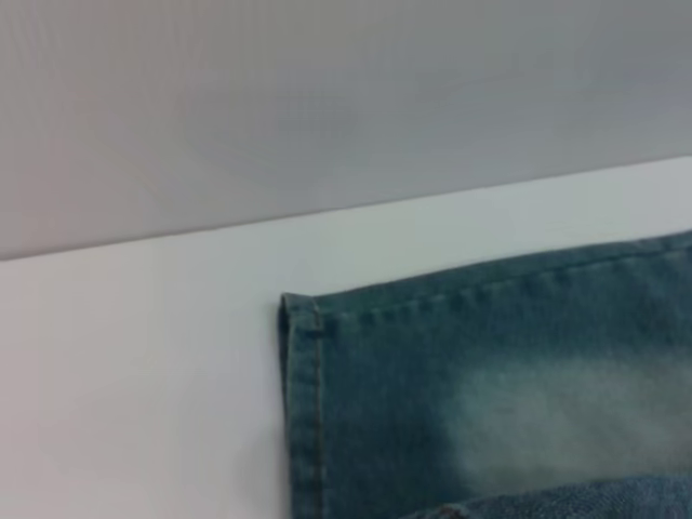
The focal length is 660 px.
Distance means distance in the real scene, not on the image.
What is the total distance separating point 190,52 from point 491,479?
24.6 centimetres

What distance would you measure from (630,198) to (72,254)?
1.192ft

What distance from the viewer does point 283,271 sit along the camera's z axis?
40.5cm

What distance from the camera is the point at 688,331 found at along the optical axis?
1.241 feet

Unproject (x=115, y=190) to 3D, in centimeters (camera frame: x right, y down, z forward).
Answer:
(-12.4, -4.0, 36.7)

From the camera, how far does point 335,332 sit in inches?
14.45

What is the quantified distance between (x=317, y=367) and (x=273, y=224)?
116 mm

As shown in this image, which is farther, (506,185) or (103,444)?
(506,185)

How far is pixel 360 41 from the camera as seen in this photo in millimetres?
323

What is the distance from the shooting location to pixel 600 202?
44.5 centimetres

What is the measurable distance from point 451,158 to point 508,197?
58 millimetres

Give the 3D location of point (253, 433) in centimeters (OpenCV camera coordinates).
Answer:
(-4.3, 8.6, 33.2)

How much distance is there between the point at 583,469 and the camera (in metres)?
0.32

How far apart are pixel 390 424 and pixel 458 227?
0.15 metres

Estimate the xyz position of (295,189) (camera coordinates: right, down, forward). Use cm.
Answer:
(-2.7, -4.5, 40.8)

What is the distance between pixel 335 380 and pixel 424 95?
16.4 centimetres

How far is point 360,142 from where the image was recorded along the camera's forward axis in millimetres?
386

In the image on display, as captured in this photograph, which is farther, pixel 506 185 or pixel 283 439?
pixel 506 185

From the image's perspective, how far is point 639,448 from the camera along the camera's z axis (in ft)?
1.09

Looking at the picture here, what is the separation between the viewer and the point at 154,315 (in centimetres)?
37.6
